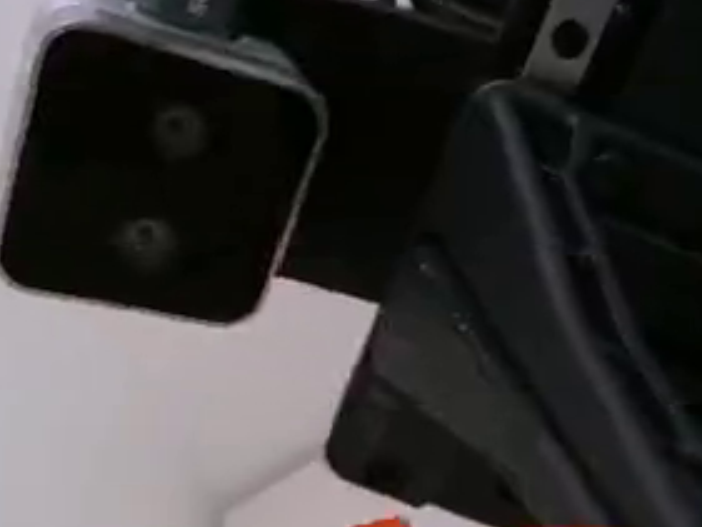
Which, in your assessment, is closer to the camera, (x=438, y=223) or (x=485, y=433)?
(x=485, y=433)

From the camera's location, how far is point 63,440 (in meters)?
0.828

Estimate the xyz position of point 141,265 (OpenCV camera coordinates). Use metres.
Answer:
(-0.032, 0.001, 0.154)

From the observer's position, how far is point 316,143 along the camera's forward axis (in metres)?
0.151

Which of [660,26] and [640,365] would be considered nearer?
[640,365]

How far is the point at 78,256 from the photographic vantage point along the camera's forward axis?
15.1cm

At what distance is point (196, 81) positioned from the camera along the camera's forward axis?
0.470 feet

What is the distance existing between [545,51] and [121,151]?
0.064 metres

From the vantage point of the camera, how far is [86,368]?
37.01 inches

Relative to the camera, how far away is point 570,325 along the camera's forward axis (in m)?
0.099

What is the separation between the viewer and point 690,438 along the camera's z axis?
8.6cm

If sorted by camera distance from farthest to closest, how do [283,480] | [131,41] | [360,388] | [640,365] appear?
[283,480]
[360,388]
[131,41]
[640,365]

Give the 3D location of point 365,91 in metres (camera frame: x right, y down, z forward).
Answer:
(0.003, -0.029, 0.166)

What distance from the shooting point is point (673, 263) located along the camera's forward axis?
128mm

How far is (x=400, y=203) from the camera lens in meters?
0.176

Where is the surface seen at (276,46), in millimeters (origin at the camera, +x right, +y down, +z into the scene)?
(-11, -33, 155)

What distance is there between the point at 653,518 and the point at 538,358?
0.027 metres

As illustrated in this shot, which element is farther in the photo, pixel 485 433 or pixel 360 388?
pixel 360 388

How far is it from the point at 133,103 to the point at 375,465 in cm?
6.9

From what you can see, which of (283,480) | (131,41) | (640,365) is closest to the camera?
(640,365)

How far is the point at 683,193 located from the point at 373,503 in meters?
0.754

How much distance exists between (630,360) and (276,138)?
73 millimetres
